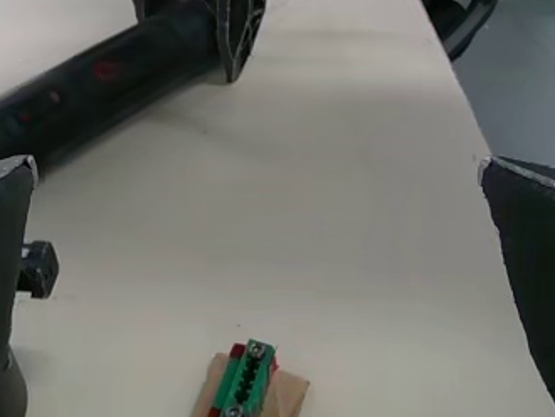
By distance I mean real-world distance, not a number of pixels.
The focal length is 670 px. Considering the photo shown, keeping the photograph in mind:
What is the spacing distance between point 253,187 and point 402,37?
14.8 cm

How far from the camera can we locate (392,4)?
15.77 inches

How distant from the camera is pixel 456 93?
0.334 meters

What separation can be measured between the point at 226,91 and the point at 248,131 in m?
0.035

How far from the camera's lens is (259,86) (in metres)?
0.335

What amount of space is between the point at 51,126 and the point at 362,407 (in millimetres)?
163

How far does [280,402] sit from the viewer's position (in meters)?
0.208

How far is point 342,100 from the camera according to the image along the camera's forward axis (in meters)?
0.328

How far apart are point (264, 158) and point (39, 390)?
0.441 ft

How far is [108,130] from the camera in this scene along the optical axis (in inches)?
12.18

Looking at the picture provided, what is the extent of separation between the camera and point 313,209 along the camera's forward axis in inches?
10.74

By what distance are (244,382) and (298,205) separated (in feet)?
0.297

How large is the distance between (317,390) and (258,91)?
0.541 ft

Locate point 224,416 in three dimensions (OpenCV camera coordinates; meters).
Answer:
(-0.015, 0.059, 0.196)

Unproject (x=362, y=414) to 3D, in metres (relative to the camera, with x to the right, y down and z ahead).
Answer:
(0.025, 0.061, 0.210)

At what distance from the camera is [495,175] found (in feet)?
0.332

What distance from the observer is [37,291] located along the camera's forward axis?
0.167m

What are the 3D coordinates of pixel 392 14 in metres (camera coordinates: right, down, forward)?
(0.067, -0.114, 0.392)

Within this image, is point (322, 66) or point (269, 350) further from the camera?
point (322, 66)

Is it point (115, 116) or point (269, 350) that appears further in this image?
point (115, 116)
